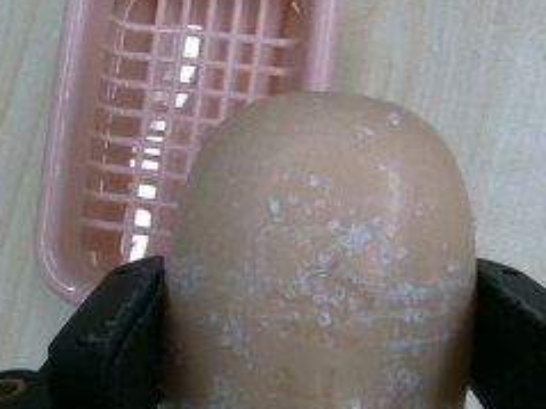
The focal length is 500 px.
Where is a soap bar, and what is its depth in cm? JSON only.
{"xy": [323, 254], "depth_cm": 7.3}
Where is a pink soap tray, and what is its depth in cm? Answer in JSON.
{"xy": [177, 51], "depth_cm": 17.1}
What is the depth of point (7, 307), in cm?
19.0
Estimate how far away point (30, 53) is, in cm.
18.8
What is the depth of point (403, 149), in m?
0.078
